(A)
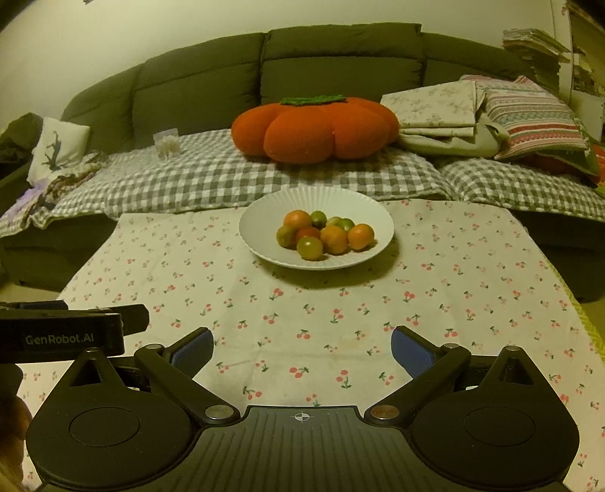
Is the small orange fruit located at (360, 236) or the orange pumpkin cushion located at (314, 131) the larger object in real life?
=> The orange pumpkin cushion.
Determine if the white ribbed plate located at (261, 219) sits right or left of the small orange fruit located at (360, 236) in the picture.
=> Left.
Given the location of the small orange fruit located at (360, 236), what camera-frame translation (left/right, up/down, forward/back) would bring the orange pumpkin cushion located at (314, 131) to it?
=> Right: 1.9 inches, down: 7.6 inches, back: 4.7 inches.
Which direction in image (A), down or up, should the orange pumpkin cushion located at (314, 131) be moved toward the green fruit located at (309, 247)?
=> Down.
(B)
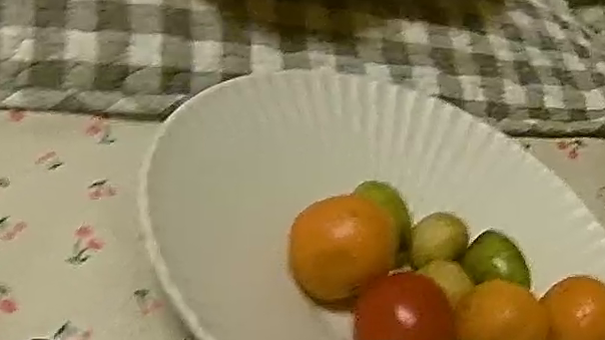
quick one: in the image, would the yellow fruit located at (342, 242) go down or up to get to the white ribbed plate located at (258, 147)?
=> Up.
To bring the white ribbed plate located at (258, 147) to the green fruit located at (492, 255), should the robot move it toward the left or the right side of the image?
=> Right.
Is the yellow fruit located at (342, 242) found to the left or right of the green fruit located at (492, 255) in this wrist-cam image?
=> Left.
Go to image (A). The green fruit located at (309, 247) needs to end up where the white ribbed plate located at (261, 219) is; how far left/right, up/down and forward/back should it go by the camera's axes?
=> Left: 2.7 inches, up: 1.7 inches, forward: 2.8 inches.
